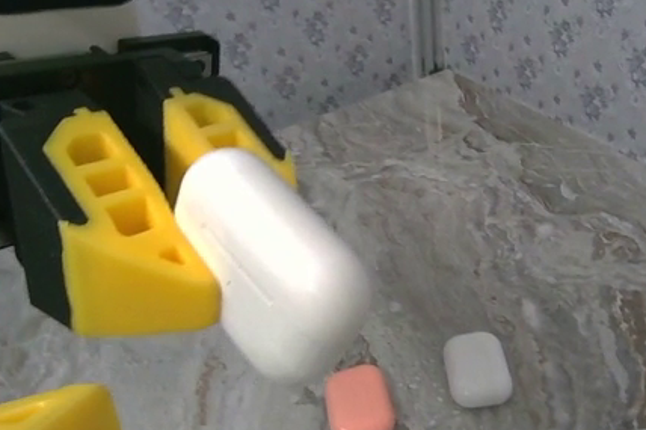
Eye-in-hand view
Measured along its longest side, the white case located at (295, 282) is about 5.7 centimeters.
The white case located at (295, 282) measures 3.2 centimeters across.
